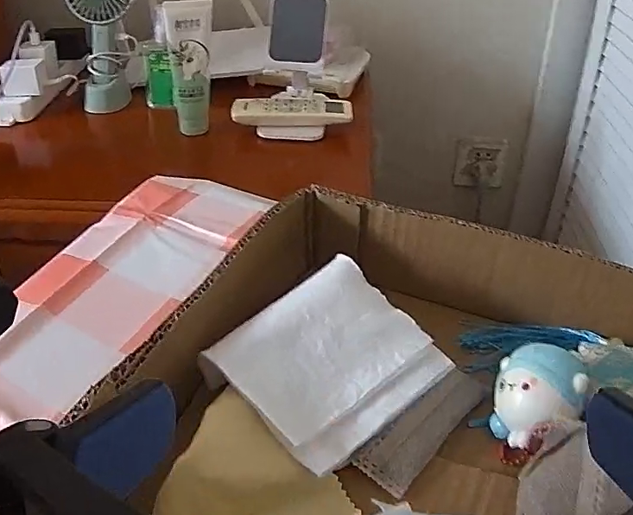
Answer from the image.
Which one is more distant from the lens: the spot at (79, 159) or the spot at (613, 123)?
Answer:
the spot at (613, 123)
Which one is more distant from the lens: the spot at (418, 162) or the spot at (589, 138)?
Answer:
the spot at (418, 162)
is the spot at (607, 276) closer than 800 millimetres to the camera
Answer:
yes
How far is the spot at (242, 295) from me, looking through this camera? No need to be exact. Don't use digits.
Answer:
three hundred fifty-two millimetres
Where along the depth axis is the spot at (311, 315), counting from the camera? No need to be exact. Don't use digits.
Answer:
three hundred twenty millimetres
